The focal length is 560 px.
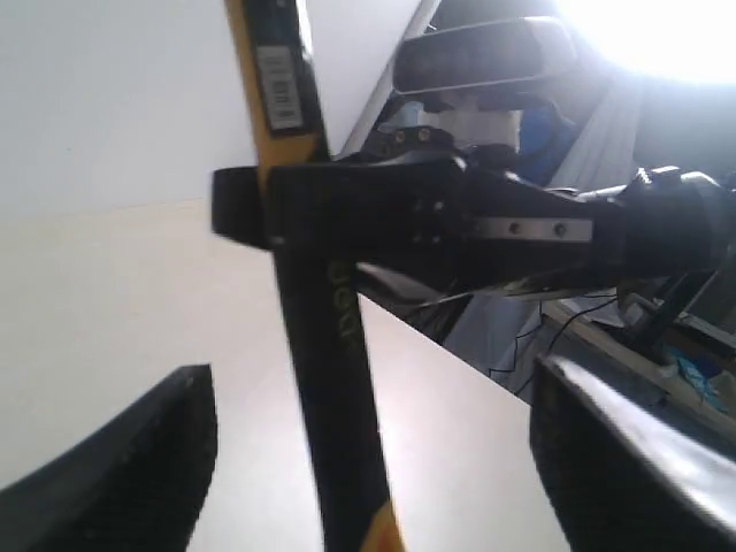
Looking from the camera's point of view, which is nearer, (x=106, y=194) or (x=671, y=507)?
(x=671, y=507)

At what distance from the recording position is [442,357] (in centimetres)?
77.5

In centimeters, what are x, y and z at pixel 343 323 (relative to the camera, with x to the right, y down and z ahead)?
(-0.7, 2.2, 17.0)

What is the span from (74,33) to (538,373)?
0.517 m

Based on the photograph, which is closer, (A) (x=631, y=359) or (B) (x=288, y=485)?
(B) (x=288, y=485)

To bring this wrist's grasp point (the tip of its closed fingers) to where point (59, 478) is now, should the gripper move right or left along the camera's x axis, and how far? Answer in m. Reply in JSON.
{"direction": "left", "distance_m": 0.042}

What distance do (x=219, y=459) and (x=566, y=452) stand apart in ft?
1.165

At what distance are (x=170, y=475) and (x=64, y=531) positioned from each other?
0.033 m

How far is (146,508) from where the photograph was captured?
0.284ft

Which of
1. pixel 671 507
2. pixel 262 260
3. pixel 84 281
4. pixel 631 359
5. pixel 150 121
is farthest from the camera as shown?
pixel 631 359

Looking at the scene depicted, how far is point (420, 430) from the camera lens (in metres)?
0.574

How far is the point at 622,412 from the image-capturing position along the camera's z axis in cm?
9.1

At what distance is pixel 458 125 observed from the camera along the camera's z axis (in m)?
0.230

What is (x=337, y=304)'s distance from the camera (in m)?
0.168

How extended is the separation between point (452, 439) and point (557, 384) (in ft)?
1.704

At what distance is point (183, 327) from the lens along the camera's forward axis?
530mm

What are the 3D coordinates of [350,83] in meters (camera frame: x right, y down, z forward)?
(-0.029, -0.308, 1.045)

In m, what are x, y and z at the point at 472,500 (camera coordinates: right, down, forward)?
(0.095, 0.225, 0.513)

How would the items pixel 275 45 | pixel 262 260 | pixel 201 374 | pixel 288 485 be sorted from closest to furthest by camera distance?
pixel 201 374, pixel 275 45, pixel 288 485, pixel 262 260

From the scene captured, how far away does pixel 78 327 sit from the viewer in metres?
0.456

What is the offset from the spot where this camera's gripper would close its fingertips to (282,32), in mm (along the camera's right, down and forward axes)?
(-24, -91, 36)

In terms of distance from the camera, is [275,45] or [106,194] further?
[106,194]

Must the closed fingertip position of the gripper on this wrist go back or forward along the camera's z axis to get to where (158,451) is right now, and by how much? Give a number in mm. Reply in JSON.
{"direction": "back", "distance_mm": 29}

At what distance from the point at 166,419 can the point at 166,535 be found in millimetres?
19

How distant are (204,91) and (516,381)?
4.164 ft

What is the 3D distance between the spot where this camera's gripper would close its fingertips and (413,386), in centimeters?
54.8

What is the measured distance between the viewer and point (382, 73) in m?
1.149
